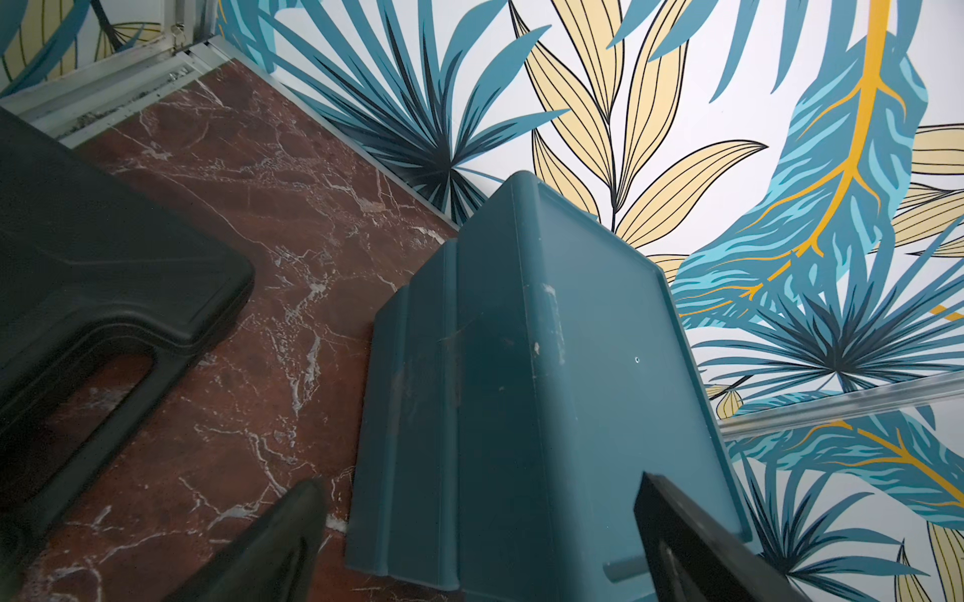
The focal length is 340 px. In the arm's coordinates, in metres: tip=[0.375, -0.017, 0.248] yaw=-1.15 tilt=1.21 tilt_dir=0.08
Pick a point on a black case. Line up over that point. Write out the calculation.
Black case: pixel (115, 283)
Where the gripper would land: (266, 527)
Gap right in the picture ~ -0.127 m
Gap up in the picture ~ 0.104 m
Picture right, in the arm's axes = (cos(yaw), sin(yaw)) = (cos(-1.15), sin(-1.15)) = (0.408, -0.913)
Picture up, in the arm's axes = (-sin(yaw), cos(yaw)) = (0.913, 0.408)
Move = gap right * picture right + gap up * picture up = -0.127 * (0.408, -0.913) + 0.104 * (0.913, 0.408) = (0.043, 0.158) m
Target = tip + move = (0.375, -0.017) + (0.043, 0.158) = (0.418, 0.141) m
Length of the move = sqrt(0.043**2 + 0.158**2) = 0.164 m
Already lined up (within 0.02 m)? 0.164 >= 0.02, so no
